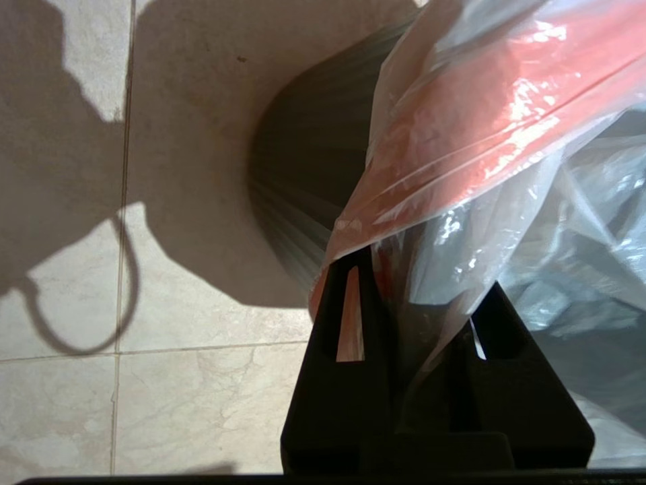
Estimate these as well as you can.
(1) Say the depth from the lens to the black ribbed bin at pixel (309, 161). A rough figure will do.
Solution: about 39 cm
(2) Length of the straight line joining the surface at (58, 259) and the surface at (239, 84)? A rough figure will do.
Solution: about 19 cm
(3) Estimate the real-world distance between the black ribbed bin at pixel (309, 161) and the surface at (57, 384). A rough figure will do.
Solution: about 28 cm
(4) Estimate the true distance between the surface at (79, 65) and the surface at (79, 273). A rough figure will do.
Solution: about 15 cm
